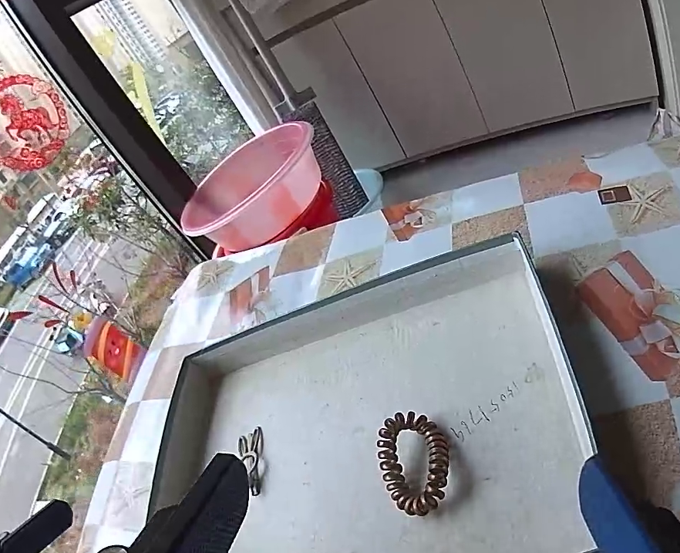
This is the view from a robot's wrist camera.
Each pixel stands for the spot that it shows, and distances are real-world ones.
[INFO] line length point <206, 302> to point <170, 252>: 31.5 in.
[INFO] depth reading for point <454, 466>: 9.4 in.
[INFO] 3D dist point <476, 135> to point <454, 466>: 55.0 in.
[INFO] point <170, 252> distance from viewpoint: 48.7 in.
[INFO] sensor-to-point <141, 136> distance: 44.3 in.
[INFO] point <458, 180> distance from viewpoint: 57.1 in.
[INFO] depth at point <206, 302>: 20.0 in.
